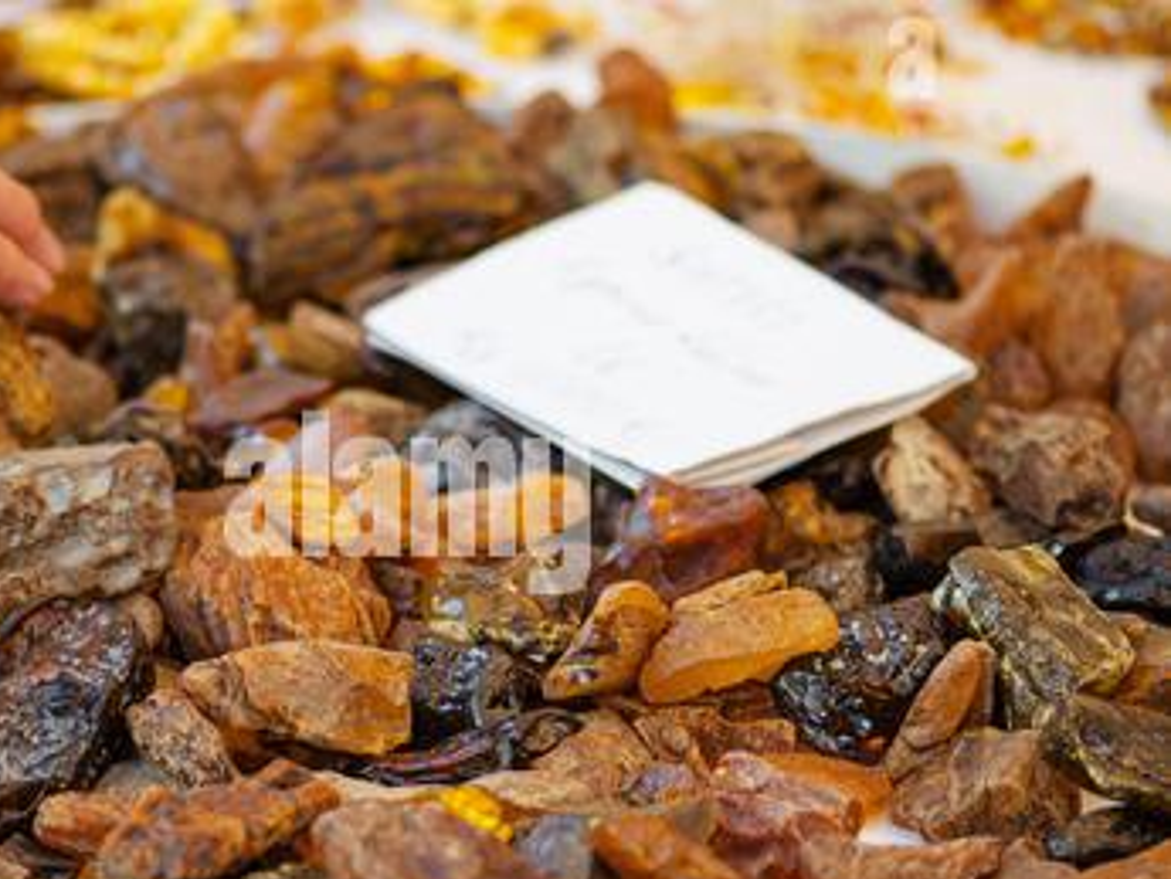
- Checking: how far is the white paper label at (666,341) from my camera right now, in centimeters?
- I'd say 77.2 centimeters.
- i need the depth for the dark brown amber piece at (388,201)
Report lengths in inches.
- Around 33.7 inches.
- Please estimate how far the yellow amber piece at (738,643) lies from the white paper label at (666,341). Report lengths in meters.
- I'd say 0.132 meters.
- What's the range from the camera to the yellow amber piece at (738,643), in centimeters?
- It's about 66.0 centimeters away.
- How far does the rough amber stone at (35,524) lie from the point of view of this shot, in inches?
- About 27.0 inches from the camera.
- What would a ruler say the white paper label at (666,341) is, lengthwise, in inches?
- 5.7 inches end to end.
